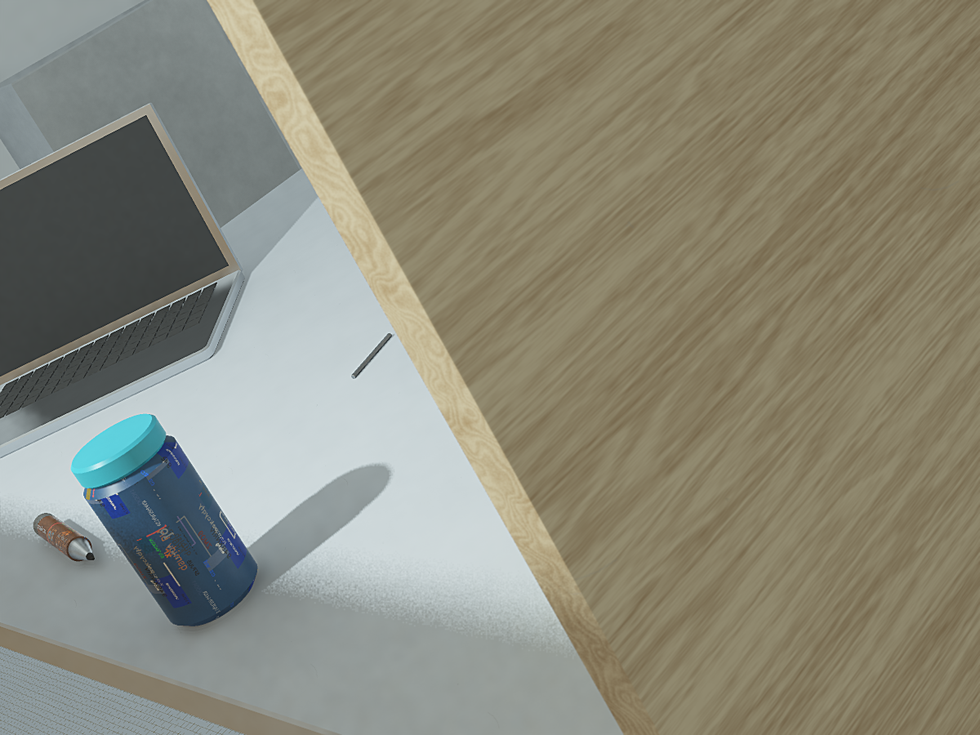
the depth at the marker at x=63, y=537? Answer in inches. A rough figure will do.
44
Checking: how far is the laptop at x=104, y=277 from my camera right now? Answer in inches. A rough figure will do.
62
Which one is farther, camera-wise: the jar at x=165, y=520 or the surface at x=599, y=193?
jar at x=165, y=520
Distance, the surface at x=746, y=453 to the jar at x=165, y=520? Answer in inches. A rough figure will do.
18
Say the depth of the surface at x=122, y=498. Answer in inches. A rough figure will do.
35
